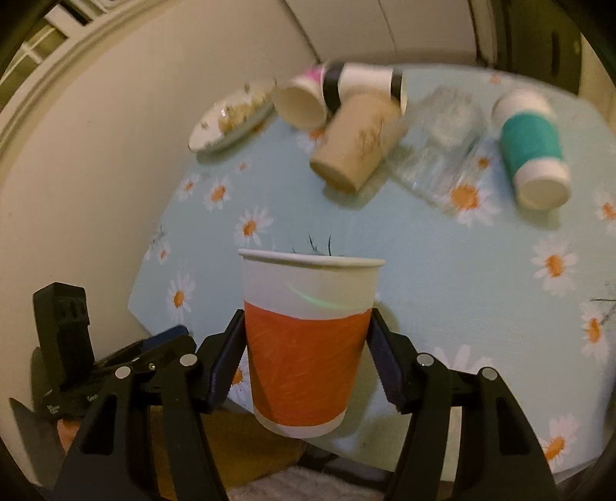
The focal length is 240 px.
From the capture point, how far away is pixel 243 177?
30.5cm

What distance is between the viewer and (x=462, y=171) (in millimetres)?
173

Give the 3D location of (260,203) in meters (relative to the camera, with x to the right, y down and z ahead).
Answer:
(-0.052, -0.061, 0.267)

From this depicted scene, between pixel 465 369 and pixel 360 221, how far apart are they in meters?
0.148

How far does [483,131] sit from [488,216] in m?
0.076

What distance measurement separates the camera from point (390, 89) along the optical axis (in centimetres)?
19.2

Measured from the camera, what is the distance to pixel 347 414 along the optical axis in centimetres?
14.3

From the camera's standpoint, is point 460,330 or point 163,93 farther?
point 163,93

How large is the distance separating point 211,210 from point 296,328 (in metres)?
0.274

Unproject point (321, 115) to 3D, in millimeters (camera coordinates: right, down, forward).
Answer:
(20, -172, 252)

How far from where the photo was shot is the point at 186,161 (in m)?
0.660

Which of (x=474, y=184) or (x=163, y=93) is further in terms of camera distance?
(x=163, y=93)

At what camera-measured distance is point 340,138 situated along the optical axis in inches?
6.95

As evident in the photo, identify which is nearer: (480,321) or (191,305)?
(480,321)

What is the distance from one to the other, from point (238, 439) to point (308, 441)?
234mm

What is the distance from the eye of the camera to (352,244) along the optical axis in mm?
196

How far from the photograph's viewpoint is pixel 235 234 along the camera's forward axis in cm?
26.5

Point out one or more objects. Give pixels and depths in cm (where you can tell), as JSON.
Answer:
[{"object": "orange-and-white paper cup", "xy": [306, 343], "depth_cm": 8.4}, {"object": "clear glass", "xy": [442, 146]}]
